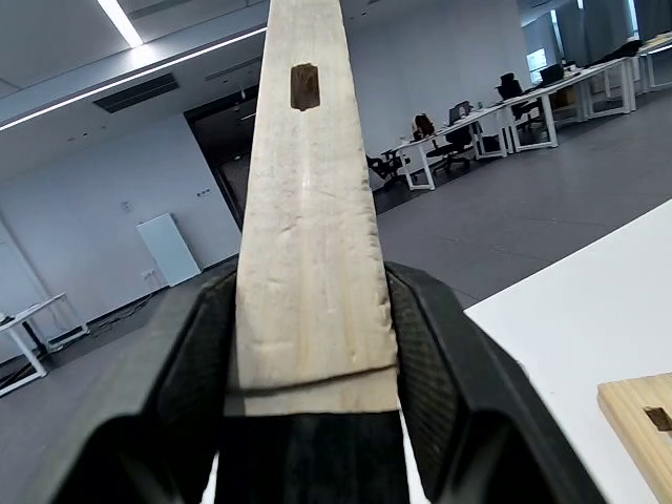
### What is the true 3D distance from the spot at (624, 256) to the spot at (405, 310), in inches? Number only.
22.4

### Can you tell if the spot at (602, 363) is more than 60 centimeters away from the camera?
No.

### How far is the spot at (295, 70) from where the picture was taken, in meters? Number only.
0.102

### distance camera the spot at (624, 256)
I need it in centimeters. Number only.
46.3

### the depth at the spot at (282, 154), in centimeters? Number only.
9.3

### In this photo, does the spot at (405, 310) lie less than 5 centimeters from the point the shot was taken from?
No.

